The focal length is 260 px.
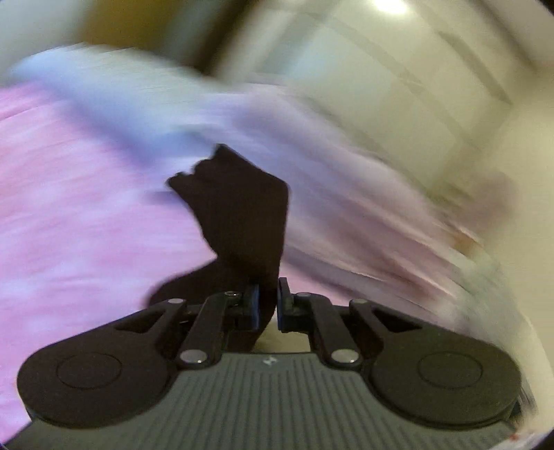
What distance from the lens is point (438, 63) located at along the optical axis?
1.418 metres

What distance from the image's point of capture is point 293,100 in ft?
1.612

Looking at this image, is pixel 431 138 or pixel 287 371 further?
pixel 431 138

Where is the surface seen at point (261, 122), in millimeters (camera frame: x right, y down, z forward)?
(-20, -195, 478)

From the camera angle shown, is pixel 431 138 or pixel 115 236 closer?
pixel 115 236

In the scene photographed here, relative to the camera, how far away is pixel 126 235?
36.7 cm

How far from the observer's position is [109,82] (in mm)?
438

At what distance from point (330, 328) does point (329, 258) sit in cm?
52.9

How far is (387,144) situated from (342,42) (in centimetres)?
90.2

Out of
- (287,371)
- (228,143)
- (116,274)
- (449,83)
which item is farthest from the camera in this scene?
(449,83)

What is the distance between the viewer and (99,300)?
264 mm

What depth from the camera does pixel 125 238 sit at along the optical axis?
364 mm

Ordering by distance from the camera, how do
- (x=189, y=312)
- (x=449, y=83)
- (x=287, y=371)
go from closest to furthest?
(x=287, y=371) → (x=189, y=312) → (x=449, y=83)

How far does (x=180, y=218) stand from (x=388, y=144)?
1888 millimetres

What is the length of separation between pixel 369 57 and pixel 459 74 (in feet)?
2.689

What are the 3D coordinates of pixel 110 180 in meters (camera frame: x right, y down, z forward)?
(-0.318, -0.082, 0.427)

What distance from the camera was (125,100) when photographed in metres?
0.454

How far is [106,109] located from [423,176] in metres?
2.243

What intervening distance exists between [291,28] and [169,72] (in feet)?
4.794

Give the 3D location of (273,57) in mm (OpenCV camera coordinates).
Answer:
(11, -1276, 1699)

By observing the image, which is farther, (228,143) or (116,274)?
(228,143)

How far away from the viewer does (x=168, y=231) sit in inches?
17.10

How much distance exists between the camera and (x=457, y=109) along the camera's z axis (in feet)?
5.140
